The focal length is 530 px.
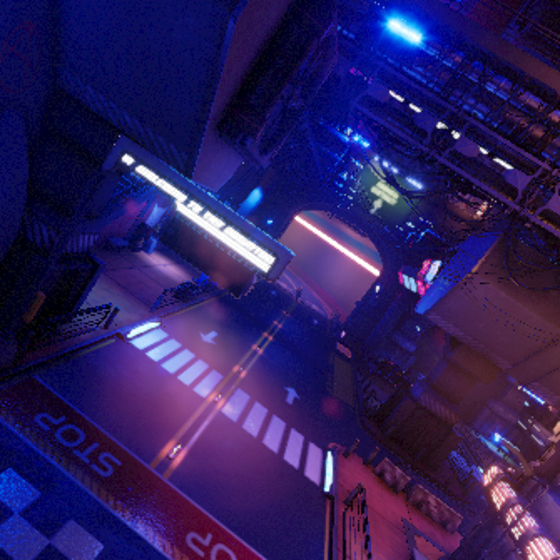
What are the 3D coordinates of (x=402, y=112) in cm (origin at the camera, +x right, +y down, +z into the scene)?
(581, -823, 2756)

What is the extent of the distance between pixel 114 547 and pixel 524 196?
23917 mm

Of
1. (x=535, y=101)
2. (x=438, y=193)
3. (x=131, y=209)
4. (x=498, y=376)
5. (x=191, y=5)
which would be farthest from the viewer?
(x=498, y=376)

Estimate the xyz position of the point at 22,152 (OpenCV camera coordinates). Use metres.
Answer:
(-7.34, -3.60, 14.46)

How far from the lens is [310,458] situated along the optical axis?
23434mm

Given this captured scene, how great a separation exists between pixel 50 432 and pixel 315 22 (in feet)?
41.1

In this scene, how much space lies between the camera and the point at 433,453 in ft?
112

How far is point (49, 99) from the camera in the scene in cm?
1538

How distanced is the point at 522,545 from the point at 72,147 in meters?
17.2

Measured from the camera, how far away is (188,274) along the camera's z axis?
39544mm

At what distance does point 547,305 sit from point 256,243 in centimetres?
2264

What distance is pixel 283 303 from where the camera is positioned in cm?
5732

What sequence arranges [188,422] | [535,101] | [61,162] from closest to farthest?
[61,162], [188,422], [535,101]

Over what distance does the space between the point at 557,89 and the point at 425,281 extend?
19.6 meters

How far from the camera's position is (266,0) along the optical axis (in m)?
12.0

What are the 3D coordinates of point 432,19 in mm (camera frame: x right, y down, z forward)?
(6524, -11513, 24959)

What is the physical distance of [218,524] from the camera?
1475 cm

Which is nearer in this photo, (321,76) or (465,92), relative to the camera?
(321,76)

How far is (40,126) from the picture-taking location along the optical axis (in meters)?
15.8

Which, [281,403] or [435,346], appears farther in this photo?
[435,346]

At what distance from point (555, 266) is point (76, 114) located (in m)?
23.3

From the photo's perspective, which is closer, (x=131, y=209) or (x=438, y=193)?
(x=438, y=193)

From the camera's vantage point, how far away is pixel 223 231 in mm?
13123
